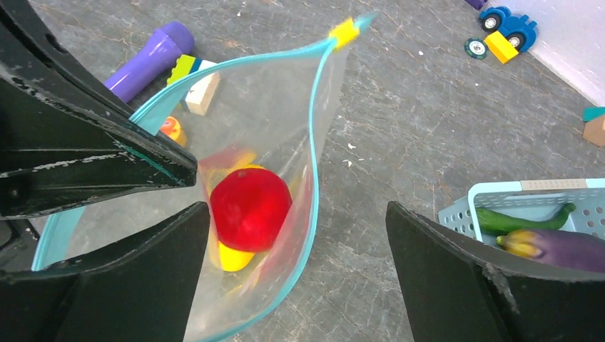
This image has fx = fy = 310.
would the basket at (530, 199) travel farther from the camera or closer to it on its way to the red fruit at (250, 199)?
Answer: closer
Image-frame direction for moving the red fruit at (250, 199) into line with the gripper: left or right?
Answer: right
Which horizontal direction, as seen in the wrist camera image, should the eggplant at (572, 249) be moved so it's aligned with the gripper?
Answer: left
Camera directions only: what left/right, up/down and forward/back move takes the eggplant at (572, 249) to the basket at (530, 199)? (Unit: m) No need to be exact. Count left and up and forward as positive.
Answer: [0.01, 0.05, 0.04]
